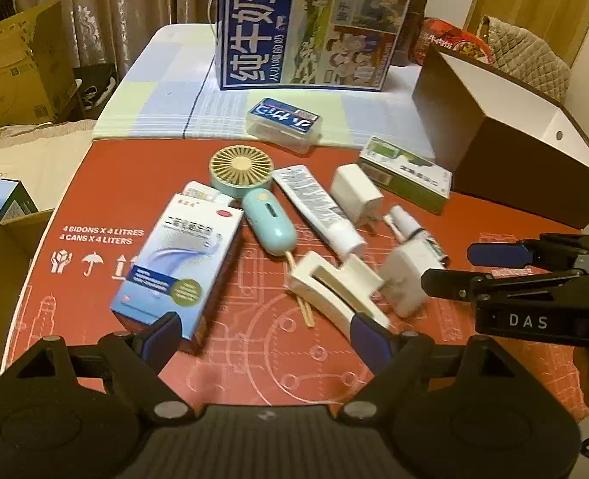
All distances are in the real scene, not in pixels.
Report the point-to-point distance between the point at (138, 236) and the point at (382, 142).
29.9 cm
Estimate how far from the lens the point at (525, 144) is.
31.0 cm
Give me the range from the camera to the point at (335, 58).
44.1 cm
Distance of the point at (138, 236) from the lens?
28.0 cm
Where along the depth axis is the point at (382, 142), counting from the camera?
37.9 cm
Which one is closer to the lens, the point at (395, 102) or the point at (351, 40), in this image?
The point at (351, 40)
